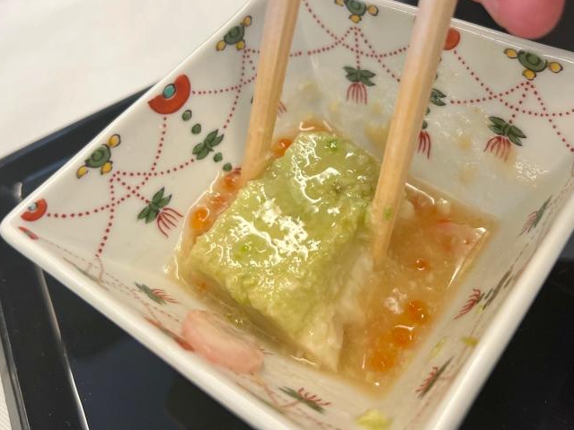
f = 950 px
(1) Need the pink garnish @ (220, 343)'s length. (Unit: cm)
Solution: about 1.4 centimeters
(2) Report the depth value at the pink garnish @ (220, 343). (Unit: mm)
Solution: about 150 millimeters
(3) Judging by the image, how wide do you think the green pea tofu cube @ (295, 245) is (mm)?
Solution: about 28 millimeters
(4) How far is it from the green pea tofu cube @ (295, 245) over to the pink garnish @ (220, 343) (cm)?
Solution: about 2.2 centimeters
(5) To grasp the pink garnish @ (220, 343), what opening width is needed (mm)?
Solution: about 6 millimeters
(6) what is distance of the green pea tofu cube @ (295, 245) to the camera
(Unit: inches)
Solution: about 6.4 inches
